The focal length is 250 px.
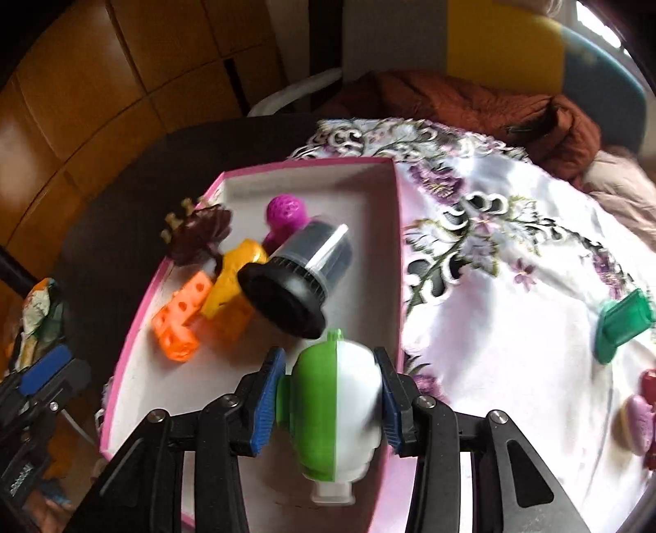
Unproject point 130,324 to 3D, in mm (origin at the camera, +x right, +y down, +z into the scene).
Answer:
(-199, 38, 198)

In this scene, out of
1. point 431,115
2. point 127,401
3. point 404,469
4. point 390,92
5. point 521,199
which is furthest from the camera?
point 390,92

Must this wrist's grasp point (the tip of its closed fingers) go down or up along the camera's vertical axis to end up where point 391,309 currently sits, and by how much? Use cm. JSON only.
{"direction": "up", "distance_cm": 2.2}

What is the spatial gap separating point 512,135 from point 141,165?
2.866 feet

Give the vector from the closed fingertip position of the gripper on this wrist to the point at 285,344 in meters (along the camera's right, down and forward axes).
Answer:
(-0.028, 0.001, 0.030)

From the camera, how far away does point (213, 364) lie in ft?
0.524

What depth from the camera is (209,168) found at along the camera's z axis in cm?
33.0

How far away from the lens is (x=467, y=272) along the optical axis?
17.1 cm

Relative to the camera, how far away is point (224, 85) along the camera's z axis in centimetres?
77.1

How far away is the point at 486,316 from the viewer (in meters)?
0.148

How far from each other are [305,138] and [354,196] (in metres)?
0.169

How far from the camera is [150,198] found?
1.080ft

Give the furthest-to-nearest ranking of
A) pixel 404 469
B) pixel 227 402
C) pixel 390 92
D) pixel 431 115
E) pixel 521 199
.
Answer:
pixel 390 92 → pixel 431 115 → pixel 521 199 → pixel 404 469 → pixel 227 402

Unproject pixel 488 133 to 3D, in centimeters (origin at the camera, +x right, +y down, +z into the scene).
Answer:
(32.0, -30.2, 35.2)

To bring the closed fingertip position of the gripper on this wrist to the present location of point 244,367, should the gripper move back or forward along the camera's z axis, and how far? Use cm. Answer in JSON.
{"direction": "forward", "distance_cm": 2.6}

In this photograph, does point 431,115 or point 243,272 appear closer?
point 243,272

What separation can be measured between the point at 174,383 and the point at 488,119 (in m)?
0.656

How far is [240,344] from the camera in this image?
0.541ft

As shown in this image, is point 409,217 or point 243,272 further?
point 409,217

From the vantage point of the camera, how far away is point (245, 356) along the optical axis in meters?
0.159

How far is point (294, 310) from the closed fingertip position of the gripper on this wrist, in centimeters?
3.0

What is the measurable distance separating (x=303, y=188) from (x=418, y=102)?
16.43 inches

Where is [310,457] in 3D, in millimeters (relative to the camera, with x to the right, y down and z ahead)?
(-6, 66, 81)

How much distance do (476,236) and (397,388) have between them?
0.165m

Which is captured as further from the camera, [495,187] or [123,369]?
[495,187]

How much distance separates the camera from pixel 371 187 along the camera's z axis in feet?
0.722
